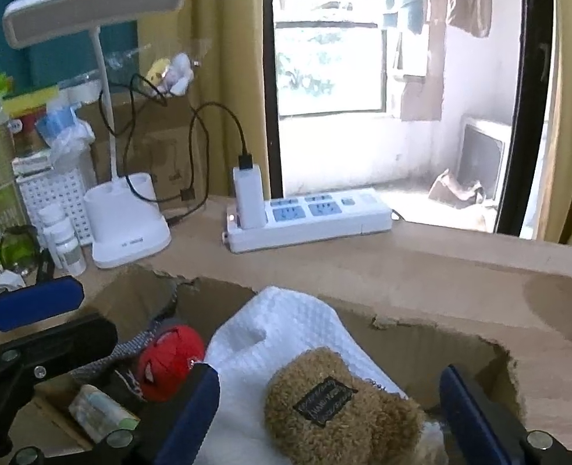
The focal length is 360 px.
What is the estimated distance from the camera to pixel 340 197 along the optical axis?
1.430 ft

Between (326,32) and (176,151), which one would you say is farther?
(326,32)

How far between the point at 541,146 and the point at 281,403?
1193 millimetres

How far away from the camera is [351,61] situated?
213.7cm

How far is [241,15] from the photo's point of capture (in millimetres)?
468

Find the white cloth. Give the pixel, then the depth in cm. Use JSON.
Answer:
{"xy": [276, 355], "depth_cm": 16.6}

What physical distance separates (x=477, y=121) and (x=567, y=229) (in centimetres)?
164.9

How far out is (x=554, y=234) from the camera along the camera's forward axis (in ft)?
2.430

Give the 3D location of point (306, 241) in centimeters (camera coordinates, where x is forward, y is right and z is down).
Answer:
(39.7, 2.3, 1.0)

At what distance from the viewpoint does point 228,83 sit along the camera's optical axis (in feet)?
1.709

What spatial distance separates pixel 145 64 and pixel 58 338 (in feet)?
1.421

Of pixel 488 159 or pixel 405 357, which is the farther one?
pixel 488 159

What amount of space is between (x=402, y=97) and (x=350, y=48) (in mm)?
476

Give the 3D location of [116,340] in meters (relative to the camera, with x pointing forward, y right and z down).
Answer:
(0.135, -0.073, 0.043)

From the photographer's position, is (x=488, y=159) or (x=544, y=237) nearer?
(x=544, y=237)

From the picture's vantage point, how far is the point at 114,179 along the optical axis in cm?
41.8

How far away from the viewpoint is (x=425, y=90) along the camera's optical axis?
2.156m

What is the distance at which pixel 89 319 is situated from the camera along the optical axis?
12.8 centimetres
